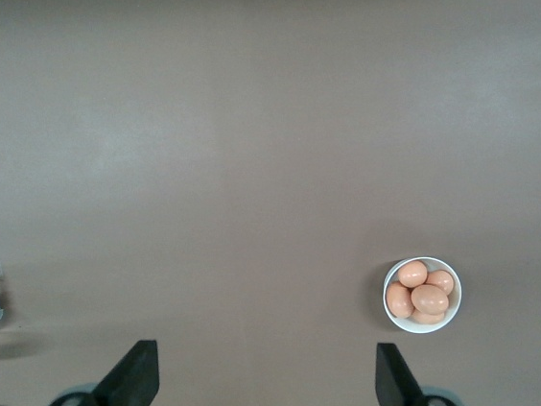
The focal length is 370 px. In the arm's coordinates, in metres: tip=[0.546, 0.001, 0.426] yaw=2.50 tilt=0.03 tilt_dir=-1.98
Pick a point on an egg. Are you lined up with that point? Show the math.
Egg: pixel (412, 274)
Where the gripper would land: (287, 229)
Gap right in the picture ≈ 0.186 m
Gap up in the picture ≈ -0.064 m
Picture right, in the arm's axes = (cos(yaw), sin(yaw)) = (cos(2.50), sin(2.50)) = (-0.801, 0.598)
Picture up, in the arm's axes = (-sin(yaw), cos(yaw)) = (-0.598, -0.801)
Move = gap right × picture right + gap up × picture up = 0.186 × (-0.801, 0.598) + (-0.064) × (-0.598, -0.801) = (-0.111, 0.162) m
New position = tip + move = (0.546, 0.001) + (-0.111, 0.162) = (0.435, 0.163) m
Length of the move = √((-0.111)² + 0.162²) = 0.196 m
Lined up (within 0.02 m)? 0.196 ≥ 0.02, so no
